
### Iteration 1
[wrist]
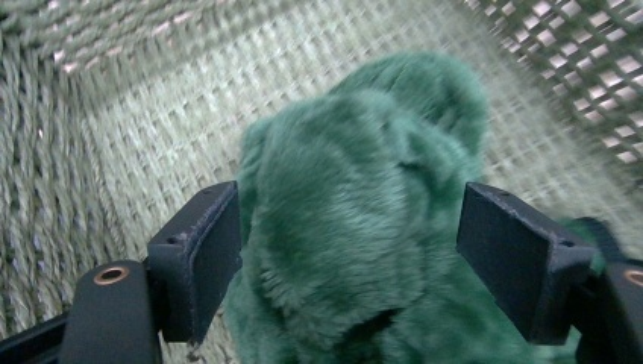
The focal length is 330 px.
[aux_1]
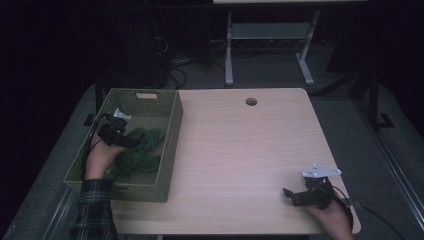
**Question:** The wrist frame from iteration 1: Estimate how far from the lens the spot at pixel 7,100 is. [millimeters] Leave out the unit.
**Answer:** 166


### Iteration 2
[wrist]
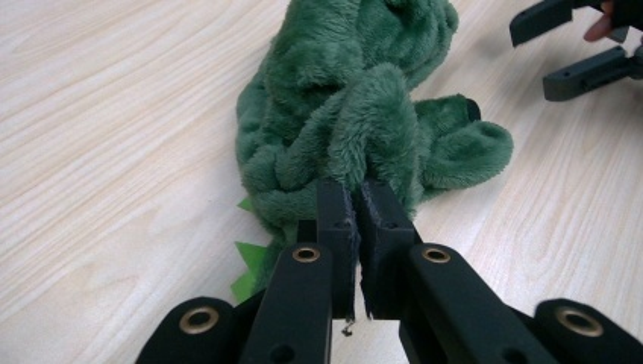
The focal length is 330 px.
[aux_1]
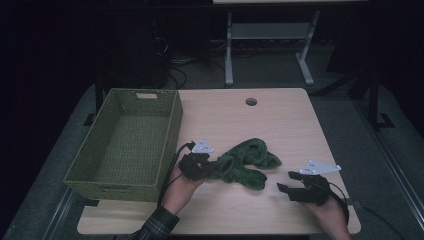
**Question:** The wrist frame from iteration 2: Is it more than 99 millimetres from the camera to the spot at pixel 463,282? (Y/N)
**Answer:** N

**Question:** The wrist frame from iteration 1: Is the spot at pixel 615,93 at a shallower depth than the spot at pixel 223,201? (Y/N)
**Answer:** N

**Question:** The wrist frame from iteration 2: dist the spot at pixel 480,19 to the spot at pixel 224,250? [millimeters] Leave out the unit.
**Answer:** 307

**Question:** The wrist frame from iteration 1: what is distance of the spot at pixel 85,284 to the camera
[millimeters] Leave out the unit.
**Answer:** 60

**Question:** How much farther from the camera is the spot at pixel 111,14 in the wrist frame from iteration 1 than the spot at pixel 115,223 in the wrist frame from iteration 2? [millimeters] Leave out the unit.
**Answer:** 30

